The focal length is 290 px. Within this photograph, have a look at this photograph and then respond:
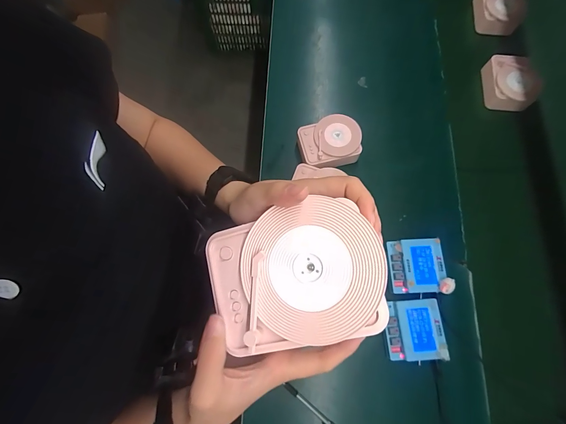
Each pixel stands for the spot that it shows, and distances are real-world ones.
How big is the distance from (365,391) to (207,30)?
1825 millimetres

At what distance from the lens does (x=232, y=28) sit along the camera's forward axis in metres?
1.522

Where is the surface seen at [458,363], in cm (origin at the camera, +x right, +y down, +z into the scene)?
(32.1, 27.7, 52.4)

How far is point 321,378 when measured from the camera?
545 millimetres

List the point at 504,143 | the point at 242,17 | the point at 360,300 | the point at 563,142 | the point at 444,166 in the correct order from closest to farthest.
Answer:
the point at 360,300
the point at 444,166
the point at 504,143
the point at 563,142
the point at 242,17

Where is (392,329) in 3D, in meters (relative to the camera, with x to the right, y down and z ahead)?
(0.203, 0.217, 0.531)

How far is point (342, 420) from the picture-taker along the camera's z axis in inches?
20.39

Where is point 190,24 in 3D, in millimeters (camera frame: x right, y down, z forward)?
(-536, -1082, 1660)

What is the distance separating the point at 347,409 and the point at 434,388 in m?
0.162

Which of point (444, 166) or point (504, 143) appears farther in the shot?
point (504, 143)

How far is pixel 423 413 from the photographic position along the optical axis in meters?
0.515

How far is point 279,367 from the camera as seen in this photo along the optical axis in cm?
21.6

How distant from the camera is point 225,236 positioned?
23.0cm

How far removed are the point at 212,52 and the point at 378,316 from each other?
1.842 meters

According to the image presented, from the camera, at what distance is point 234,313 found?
0.723 feet

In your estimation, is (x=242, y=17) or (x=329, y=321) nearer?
(x=329, y=321)

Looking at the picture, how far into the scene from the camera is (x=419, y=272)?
0.551 meters

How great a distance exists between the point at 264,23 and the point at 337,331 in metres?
1.663

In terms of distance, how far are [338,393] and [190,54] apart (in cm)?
183.6

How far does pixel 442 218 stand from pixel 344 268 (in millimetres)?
517

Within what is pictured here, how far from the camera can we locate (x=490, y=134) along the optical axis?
2.413 feet

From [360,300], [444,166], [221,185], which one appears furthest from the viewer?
[444,166]

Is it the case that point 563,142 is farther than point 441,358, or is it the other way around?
point 563,142
